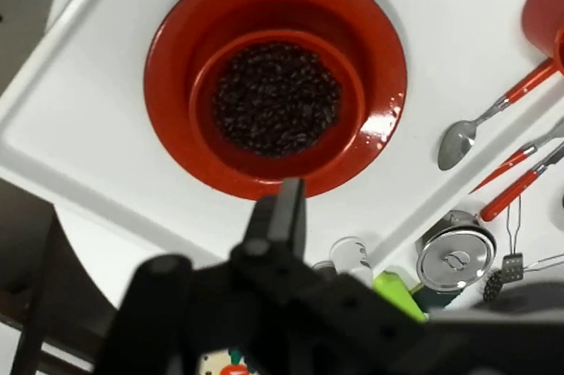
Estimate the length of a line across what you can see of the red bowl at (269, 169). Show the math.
True span: about 16.8 cm
Edges: (190, 117), (364, 92)
Apparent span = sqrt((364 - 190)^2 + (117 - 92)^2) = 176 px
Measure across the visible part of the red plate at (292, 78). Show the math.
True span: about 26.2 cm
Edges: (144, 88), (405, 72)
Apparent span = sqrt((405 - 144)^2 + (88 - 72)^2) = 261 px
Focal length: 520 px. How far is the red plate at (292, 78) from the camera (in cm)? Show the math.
Distance from the camera = focal length * true span / apparent span = 520 * 26.2 / 261 = 52.2 cm
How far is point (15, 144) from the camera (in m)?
0.532
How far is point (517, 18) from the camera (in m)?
0.548
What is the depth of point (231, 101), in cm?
52.1
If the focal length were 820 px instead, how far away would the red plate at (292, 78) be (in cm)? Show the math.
Distance from the camera = focal length * true span / apparent span = 820 * 26.2 / 261 = 82.3 cm
